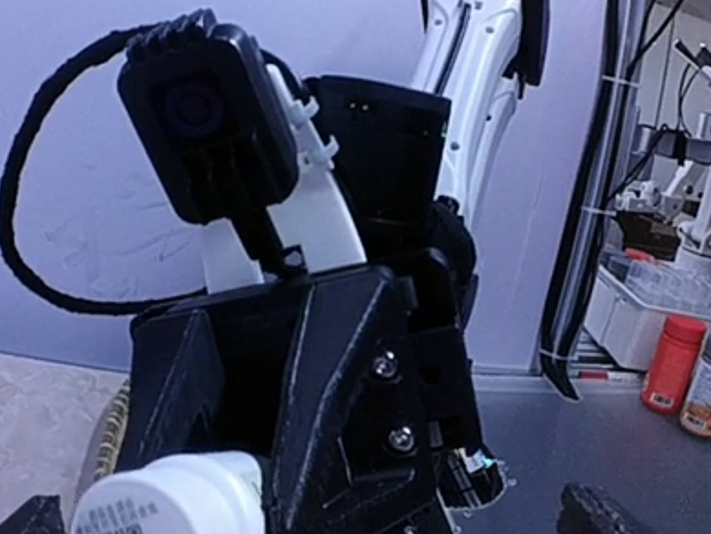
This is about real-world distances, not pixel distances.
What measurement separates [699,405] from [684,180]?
655 mm

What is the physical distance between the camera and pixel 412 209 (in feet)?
0.855

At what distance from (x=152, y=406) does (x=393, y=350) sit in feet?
0.196

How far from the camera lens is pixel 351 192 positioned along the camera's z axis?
0.844ft

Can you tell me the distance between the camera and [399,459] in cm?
16.1

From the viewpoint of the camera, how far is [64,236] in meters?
0.627

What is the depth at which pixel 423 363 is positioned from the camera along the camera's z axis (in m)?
0.177

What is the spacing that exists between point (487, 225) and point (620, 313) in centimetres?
25.8

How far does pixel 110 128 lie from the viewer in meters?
0.602

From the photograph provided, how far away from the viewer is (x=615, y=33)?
638mm

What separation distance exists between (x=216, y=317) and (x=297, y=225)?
1.48 inches

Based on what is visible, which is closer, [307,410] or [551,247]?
[307,410]

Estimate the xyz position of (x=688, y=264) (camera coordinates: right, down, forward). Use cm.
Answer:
(67.8, 0.5, 120.2)

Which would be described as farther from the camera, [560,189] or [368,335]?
[560,189]

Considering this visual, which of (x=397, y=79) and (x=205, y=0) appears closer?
(x=205, y=0)

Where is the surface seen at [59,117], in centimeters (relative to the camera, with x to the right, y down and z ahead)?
(-29.7, -14.7, 58.9)

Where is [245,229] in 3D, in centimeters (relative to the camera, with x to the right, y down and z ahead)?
(-3.1, -1.0, 17.9)

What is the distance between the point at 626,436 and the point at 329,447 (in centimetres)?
60.1

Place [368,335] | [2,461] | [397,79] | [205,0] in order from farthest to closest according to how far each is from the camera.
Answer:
[397,79] → [205,0] → [2,461] → [368,335]

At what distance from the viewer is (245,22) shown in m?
0.590

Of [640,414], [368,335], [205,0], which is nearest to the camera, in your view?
[368,335]

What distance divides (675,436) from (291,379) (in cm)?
64.5

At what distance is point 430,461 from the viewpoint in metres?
0.168
